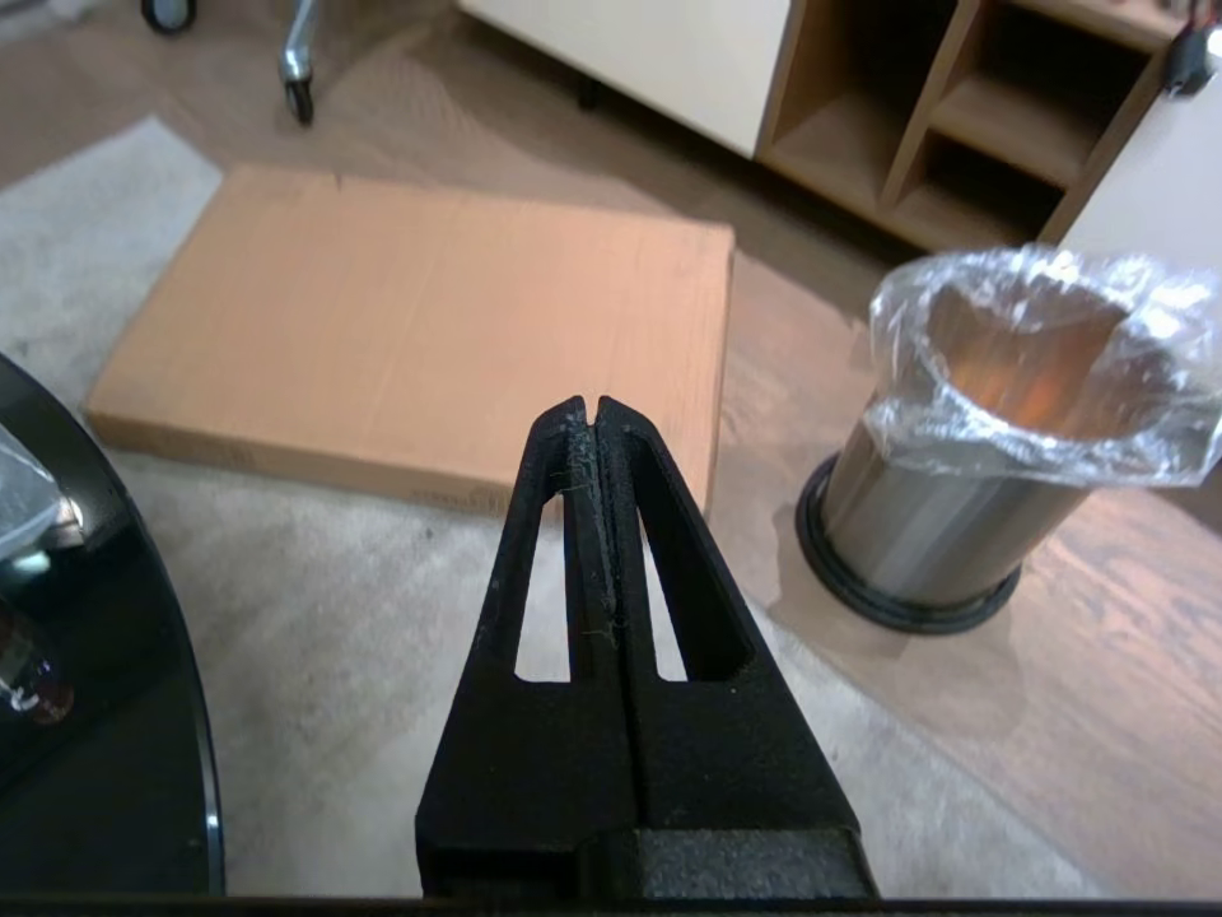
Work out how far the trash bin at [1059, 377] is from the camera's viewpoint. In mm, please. Around 730 mm
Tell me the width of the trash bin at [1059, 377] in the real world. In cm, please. Around 24.3 cm
